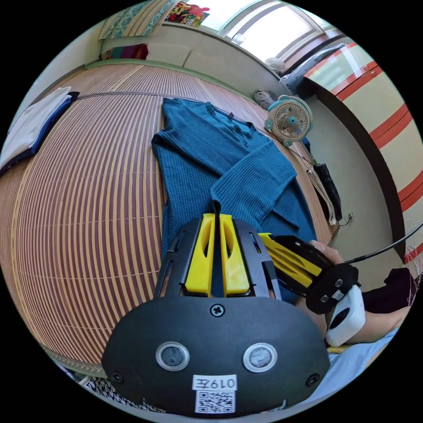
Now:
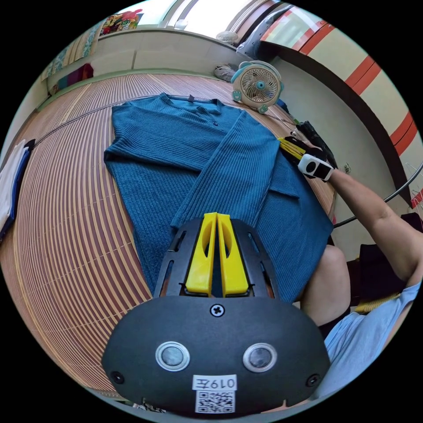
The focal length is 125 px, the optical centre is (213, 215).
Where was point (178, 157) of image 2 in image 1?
[213, 163]
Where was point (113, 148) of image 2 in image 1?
[164, 135]
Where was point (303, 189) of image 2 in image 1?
[306, 222]
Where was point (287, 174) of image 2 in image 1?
[294, 205]
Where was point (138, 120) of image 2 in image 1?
[185, 119]
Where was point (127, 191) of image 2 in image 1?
[169, 173]
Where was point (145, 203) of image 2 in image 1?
[180, 189]
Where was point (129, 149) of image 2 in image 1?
[177, 141]
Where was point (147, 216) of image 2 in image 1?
[180, 199]
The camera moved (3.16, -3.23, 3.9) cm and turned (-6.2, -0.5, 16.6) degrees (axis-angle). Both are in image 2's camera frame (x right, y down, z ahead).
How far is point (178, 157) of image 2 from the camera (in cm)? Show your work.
Match in image 1: (213, 163)
Lens distortion: too large to triangulate
Depth ≈ 22.9 cm
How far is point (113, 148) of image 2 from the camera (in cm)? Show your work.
Match in image 1: (164, 135)
Lens distortion: too large to triangulate
Depth ≈ 15.8 cm
